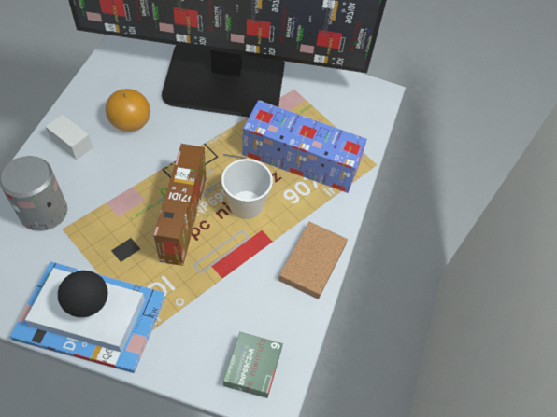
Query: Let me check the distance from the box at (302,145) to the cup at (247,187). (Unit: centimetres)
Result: Close to 12.0 cm.
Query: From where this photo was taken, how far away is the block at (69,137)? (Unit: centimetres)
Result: It's 107.1 cm away.
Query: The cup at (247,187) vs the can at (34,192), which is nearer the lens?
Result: That would be the can.
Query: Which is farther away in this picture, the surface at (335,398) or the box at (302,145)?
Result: Farther: the surface at (335,398)
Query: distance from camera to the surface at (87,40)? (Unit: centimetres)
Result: Depth: 218.6 cm.
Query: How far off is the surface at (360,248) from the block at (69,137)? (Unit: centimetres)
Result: It's about 99.3 cm.
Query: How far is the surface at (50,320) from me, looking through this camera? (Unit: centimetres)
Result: Around 89.6 cm.
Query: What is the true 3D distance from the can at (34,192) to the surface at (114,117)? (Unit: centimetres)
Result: Around 21.7 cm.
